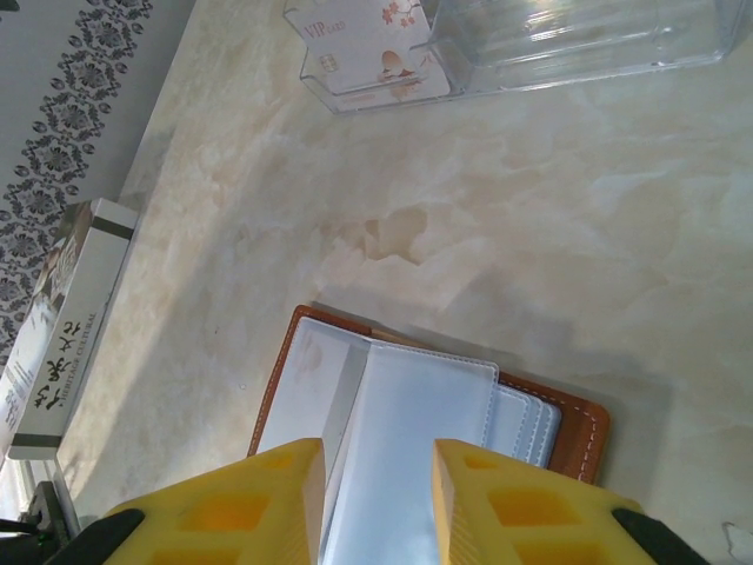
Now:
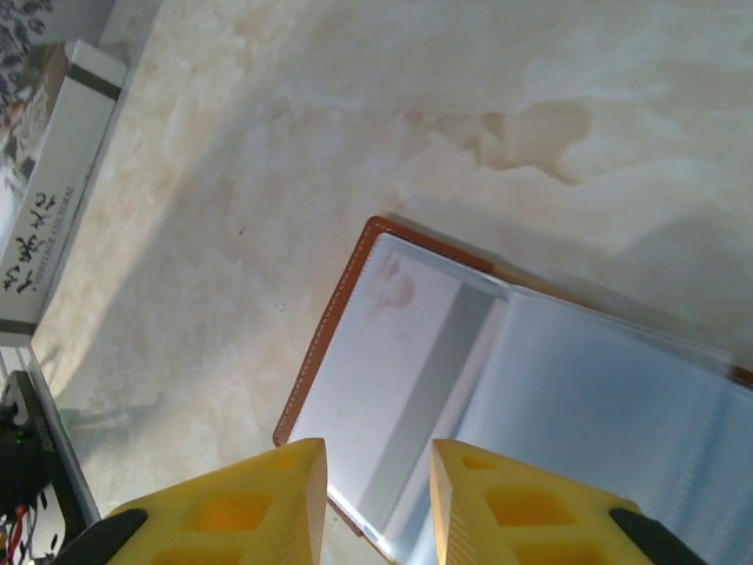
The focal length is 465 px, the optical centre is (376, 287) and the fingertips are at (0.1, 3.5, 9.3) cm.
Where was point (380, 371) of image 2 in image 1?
[302, 421]
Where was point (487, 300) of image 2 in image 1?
[365, 355]
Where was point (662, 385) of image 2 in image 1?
[463, 395]
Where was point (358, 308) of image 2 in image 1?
[288, 376]
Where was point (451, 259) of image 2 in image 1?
[344, 329]
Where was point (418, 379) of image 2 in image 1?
[326, 422]
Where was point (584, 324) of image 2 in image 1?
[418, 360]
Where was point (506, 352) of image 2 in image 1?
[374, 390]
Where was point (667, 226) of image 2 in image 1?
[471, 284]
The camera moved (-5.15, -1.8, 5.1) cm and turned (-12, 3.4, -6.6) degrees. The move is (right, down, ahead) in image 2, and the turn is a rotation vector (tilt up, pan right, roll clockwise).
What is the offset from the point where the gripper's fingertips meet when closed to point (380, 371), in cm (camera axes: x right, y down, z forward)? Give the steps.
Same point in image 1: (302, 421)
Lens distortion: small
With the camera's turn undone = (302, 421) rotated by (12, -3.4, 6.6) degrees = (267, 311)
Parallax in x = 267 - 380 = -113 px
Pixels from centre = 267 - 376 = -109 px
Depth = (focal length * move right - pixels from centre * move ahead) / parallax = (465 * (-5.15) - (-109) * 5.1) / (-113) = (-2394.75 - (-555.9)) / (-113) = -1838.85 / (-113) = 16.3 cm
Right of the camera = (x - centre x) * depth / focal length = (380 - 376) * 16.3 / 465 = 0.1 cm
Down from the camera = (y - centre y) * depth / focal length = (371 - 287) * 16.3 / 465 = 2.9 cm
From the fingertips = (right, down, depth) - fingertips = (0.1, 2.9, 16.3) - (0.1, 3.5, 9.3) = (0.0, -0.6, 7.0) cm
Would the fingertips close on that exact spot? no
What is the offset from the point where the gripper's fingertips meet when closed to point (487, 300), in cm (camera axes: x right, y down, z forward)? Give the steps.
Same point in image 1: (365, 355)
Lens distortion: small
With the camera's turn undone = (365, 355) rotated by (12, -3.4, 6.6) degrees = (335, 254)
Parallax in x = 335 - 487 = -152 px
Pixels from centre = 335 - 376 = -41 px
Depth = (focal length * move right - pixels from centre * move ahead) / parallax = (465 * (-5.15) - (-41) * 5.1) / (-152) = (-2394.75 - (-209.1)) / (-152) = -2185.65 / (-152) = 14.4 cm
Right of the camera = (x - centre x) * depth / focal length = (487 - 376) * 14.4 / 465 = 3.4 cm
Down from the camera = (y - centre y) * depth / focal length = (300 - 287) * 14.4 / 465 = 0.4 cm
From the fingertips = (right, down, depth) - fingertips = (3.4, 0.4, 14.4) - (0.1, 3.5, 9.3) = (3.3, -3.1, 5.1) cm
Would the fingertips close on that exact spot? no
